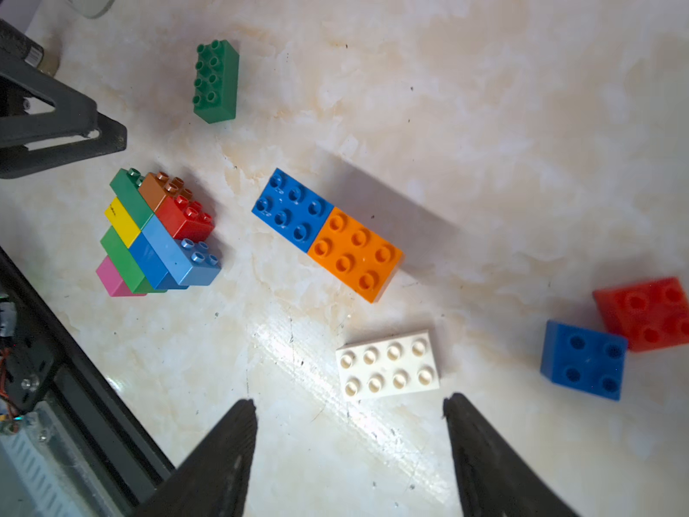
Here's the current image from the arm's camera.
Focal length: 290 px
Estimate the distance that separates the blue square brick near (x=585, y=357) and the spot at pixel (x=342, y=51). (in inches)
11.1
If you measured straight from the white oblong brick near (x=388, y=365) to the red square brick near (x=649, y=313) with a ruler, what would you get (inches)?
5.9
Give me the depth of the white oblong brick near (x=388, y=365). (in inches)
7.6
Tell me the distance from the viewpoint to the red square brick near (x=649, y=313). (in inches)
6.1
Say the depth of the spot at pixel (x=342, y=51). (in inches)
10.2
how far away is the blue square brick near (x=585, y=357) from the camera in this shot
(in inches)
6.4
